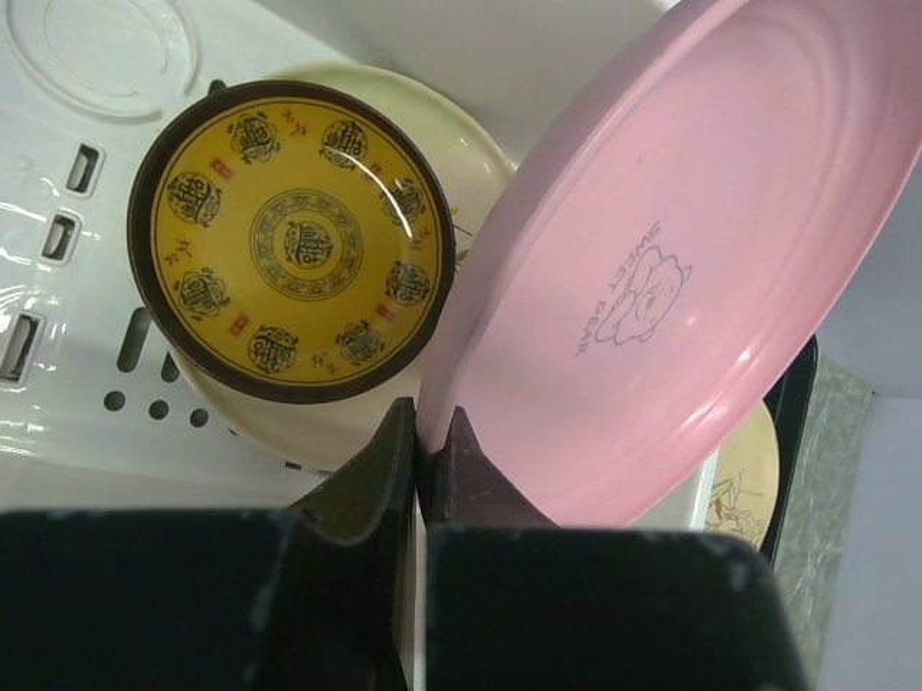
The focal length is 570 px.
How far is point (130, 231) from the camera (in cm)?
22.9
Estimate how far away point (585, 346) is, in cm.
17.1
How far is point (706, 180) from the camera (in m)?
0.159
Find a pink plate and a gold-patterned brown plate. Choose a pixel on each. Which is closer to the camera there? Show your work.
Pink plate: pixel (680, 231), depth ≈ 16.7 cm
Gold-patterned brown plate: pixel (293, 244), depth ≈ 27.2 cm
Comparison: 16.7 < 27.2
Closer to the camera: pink plate
